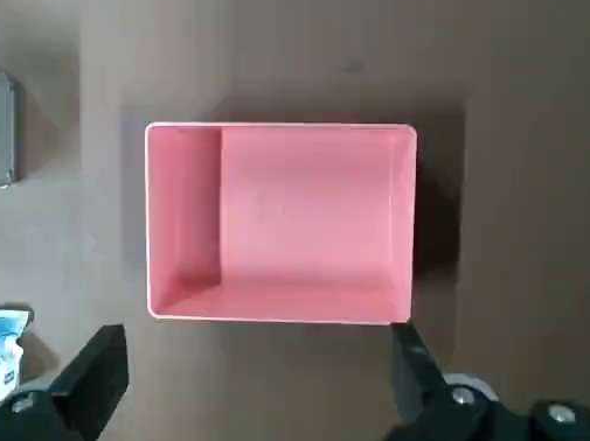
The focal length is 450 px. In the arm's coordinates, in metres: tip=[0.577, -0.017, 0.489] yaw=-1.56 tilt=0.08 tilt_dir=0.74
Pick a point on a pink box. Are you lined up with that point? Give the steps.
Pink box: at (282, 226)
Spot straight below the gripper: (298, 195)
Gap right in the picture ≈ -0.020 m
Gap up in the picture ≈ -0.040 m
Picture right, in the arm's axes = (cos(yaw), sin(yaw)) = (cos(-1.56), sin(-1.56)) = (0.011, -1.000)
Picture up, in the arm's axes = (-sin(yaw), cos(yaw)) = (1.000, 0.011)
Move = gap right × picture right + gap up × picture up = -0.020 × (0.011, -1.000) + (-0.040) × (1.000, 0.011) = (-0.040, 0.020) m
New position = tip + move = (0.577, -0.017) + (-0.040, 0.020) = (0.537, 0.003) m
Distance to move = √((-0.040)² + 0.020²) = 0.045 m
Lined up (within 0.02 m)? 0.045 ≥ 0.02, so no
